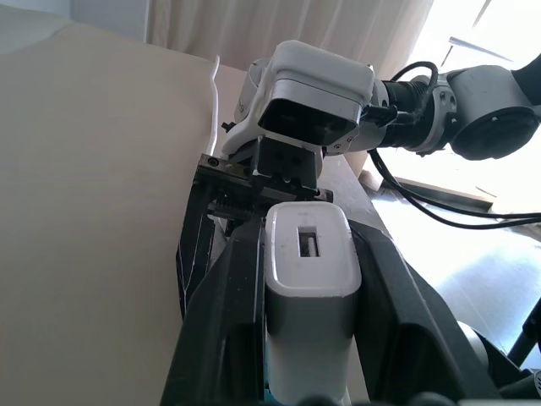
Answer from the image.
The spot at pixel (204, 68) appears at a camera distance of 57.2 centimeters.
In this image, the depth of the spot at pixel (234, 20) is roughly 125.2 centimeters.
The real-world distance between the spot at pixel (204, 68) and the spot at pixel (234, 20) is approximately 82.2 centimeters.
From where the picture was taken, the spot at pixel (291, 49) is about 13.8 centimeters away.
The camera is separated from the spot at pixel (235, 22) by 125.7 centimeters.
